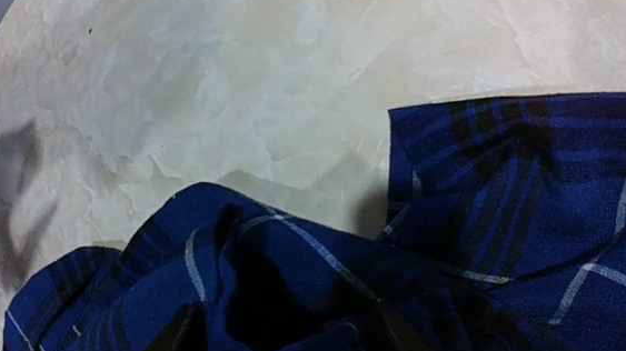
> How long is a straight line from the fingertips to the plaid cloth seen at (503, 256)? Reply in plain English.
About 70 millimetres from the plaid cloth seen at (503, 256).
